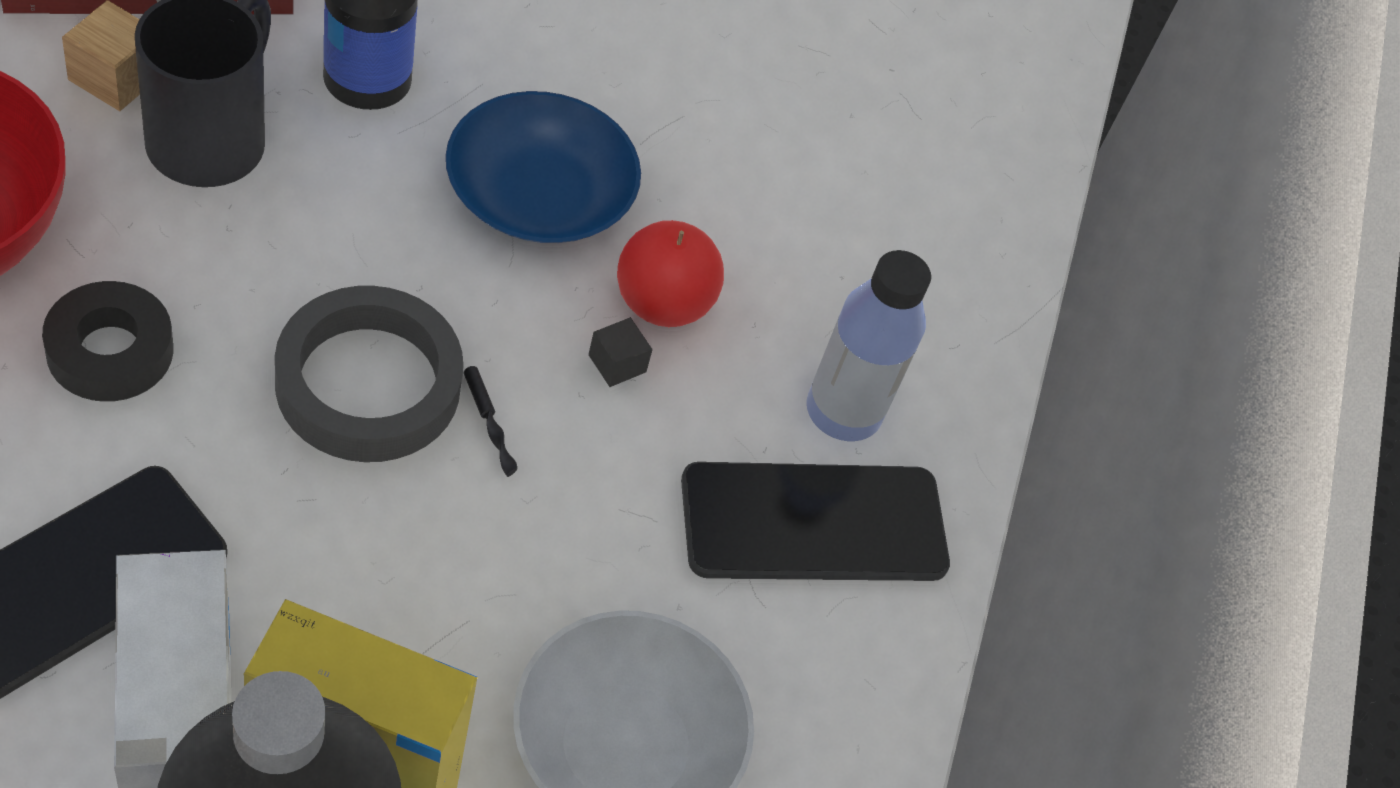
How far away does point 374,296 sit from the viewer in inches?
42.44

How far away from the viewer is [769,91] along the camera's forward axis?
4.114 ft

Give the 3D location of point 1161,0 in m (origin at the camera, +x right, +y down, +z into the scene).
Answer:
(0.587, -0.501, 2.422)

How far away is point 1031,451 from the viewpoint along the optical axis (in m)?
1.705

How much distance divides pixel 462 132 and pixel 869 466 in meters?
0.322

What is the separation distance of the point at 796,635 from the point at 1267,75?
0.533 m

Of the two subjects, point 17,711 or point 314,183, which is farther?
point 314,183

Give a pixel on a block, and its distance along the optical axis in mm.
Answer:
(620, 352), 1085 mm

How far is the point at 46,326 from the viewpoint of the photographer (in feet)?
3.395

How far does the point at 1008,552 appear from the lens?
1637mm

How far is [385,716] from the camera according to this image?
776 mm

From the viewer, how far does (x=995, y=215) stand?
1228mm

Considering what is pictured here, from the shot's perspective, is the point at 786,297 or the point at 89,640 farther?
the point at 786,297

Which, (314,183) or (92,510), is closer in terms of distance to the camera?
(92,510)

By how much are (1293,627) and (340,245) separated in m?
0.587

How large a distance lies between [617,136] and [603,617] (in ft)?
1.115

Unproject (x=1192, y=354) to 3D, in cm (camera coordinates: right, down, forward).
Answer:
(31.2, -2.5, 120.4)

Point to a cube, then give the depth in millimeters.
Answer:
(104, 55), 1120 millimeters

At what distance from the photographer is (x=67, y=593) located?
3.159 ft
